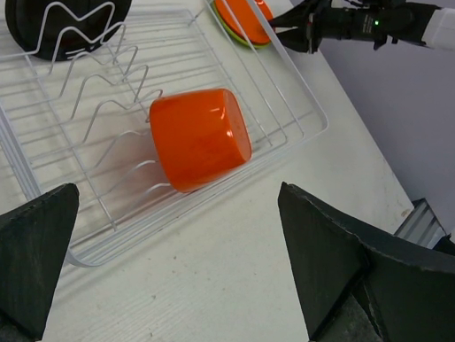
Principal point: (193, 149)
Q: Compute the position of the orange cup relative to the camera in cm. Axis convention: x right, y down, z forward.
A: (0.7, -1.2, 34.1)
